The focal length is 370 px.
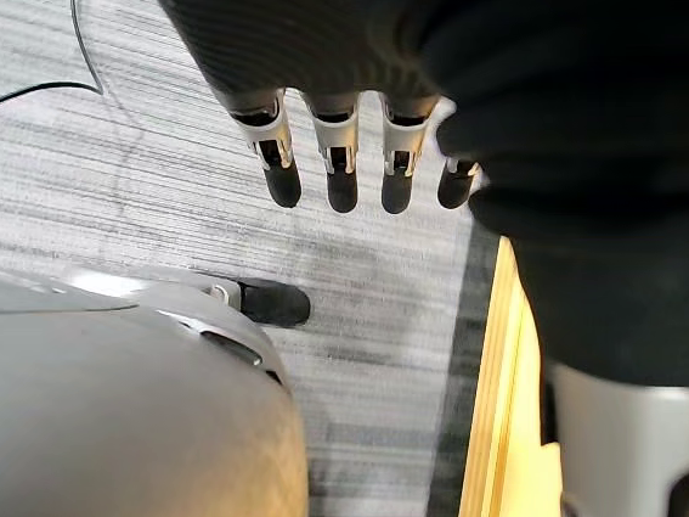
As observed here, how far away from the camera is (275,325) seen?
0.56 meters

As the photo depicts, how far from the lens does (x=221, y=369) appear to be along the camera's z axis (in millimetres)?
137

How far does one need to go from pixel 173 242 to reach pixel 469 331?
1.613 feet

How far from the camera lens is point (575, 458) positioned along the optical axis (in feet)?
0.21

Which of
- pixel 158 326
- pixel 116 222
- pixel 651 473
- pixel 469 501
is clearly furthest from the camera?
pixel 116 222

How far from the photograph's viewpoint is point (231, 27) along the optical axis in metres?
0.07

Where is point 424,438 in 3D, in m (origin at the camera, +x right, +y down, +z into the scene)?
(0.133, 0.296, 0.591)

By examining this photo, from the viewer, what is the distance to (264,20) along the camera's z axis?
68mm

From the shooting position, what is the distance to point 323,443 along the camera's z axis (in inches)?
22.07

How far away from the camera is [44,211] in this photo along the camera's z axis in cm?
53.6

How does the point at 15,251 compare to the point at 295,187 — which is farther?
the point at 15,251

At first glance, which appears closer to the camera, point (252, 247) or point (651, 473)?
point (651, 473)

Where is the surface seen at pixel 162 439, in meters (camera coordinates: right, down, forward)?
(-0.042, 0.042, 0.086)

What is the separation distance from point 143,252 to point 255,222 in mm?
160

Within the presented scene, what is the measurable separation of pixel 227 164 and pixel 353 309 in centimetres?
29.7

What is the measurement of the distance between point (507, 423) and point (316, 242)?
36.2 cm

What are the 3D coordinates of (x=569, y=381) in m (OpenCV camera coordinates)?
(0.040, 0.022, 0.063)

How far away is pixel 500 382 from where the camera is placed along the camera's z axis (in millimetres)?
410

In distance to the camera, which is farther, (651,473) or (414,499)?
(414,499)

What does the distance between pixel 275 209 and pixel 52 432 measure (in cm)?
52.9

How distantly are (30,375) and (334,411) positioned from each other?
1.754 ft

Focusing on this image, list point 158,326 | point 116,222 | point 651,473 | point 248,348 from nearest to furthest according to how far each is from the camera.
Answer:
1. point 651,473
2. point 158,326
3. point 248,348
4. point 116,222

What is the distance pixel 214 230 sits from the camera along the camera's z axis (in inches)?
22.17
